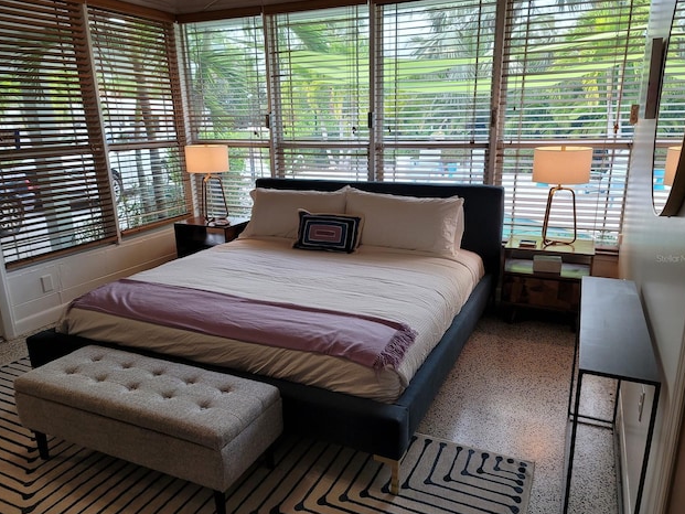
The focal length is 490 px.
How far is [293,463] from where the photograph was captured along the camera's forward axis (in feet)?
7.28

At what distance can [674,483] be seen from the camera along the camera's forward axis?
3.92 ft

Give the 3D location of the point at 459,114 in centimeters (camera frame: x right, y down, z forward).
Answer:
(93, -113, 391)

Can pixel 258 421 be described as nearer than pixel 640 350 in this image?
No

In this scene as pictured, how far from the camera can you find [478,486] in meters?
2.05

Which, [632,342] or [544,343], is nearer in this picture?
[632,342]

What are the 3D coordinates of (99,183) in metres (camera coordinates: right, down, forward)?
(-2.02, -0.61, 4.13)

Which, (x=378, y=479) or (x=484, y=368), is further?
(x=484, y=368)

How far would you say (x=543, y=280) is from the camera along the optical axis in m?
3.50

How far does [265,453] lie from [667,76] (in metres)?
2.14

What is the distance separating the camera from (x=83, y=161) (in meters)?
3.97

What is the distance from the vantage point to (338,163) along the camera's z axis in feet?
14.6

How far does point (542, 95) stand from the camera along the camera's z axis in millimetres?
3623

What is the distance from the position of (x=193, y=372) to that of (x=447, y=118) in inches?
112

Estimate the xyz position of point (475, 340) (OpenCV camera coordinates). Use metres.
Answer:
(0.93, 0.58, 3.42)

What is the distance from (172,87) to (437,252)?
3176 millimetres

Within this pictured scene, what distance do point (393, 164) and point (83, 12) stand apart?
2.73m

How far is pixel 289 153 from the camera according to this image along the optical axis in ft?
15.3

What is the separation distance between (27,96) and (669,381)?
411 centimetres

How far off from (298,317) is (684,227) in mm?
1556

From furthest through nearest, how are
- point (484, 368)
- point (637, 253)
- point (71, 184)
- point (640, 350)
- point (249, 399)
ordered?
point (71, 184) > point (484, 368) > point (637, 253) > point (249, 399) > point (640, 350)

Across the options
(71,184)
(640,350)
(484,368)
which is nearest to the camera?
(640,350)

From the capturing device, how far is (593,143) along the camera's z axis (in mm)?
3538
